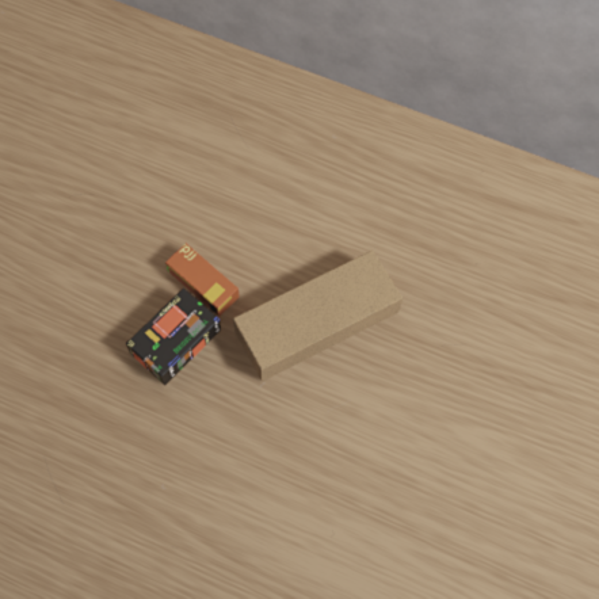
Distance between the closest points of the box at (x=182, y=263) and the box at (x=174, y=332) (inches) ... 0.3
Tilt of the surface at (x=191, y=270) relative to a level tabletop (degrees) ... 0
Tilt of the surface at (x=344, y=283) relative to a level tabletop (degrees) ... 0
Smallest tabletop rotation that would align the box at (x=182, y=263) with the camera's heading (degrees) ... 51
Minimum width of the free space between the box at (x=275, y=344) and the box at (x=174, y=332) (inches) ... 0.5
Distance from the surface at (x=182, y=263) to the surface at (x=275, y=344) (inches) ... 4.5
